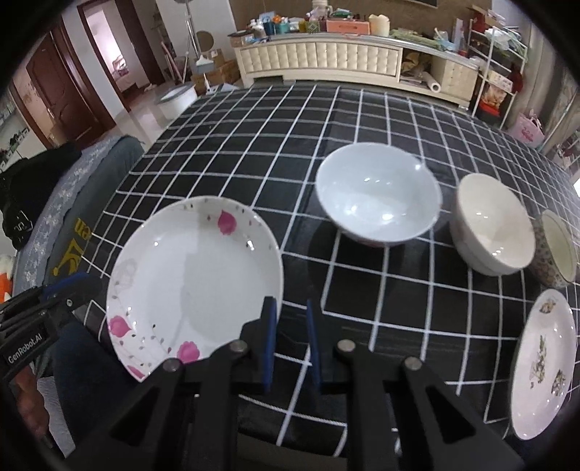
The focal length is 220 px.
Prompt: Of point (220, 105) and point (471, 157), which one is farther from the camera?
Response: point (220, 105)

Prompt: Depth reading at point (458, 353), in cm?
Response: 14.0 centimeters

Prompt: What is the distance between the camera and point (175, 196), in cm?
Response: 27.2 centimeters

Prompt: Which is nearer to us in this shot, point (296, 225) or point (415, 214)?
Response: point (415, 214)

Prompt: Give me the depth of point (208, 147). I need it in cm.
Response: 31.4 centimeters

